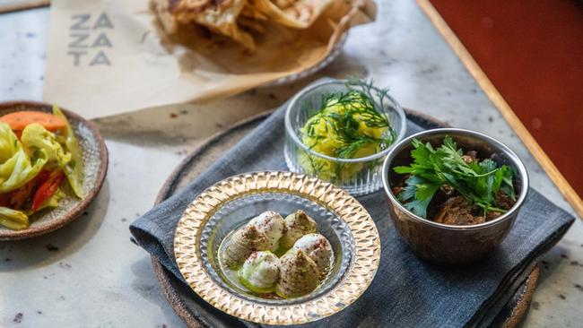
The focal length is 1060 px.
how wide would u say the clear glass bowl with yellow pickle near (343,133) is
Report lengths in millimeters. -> Looks like 94 mm.
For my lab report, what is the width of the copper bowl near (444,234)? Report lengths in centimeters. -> I'd estimate 9.6 cm.
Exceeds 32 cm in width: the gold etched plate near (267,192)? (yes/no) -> No.
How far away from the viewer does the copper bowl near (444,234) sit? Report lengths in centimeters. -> Looks like 73.7 cm.
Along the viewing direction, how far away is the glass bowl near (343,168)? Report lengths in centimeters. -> Maybe 81.6 cm.
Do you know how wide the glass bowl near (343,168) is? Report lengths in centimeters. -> 8.5 cm, roughly.
